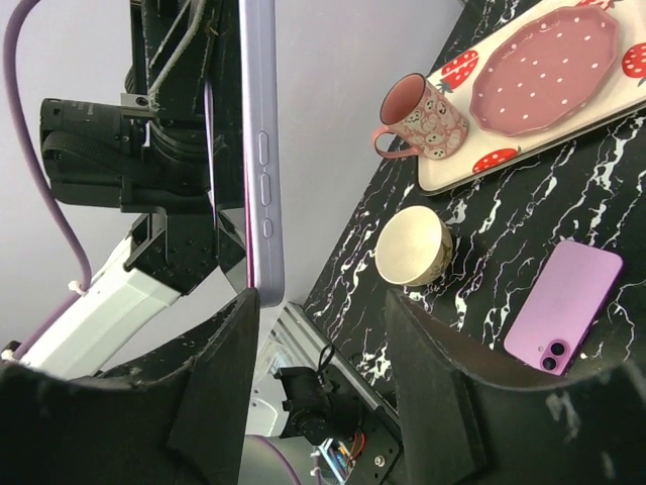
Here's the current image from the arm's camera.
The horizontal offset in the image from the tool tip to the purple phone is 26.6 cm right.
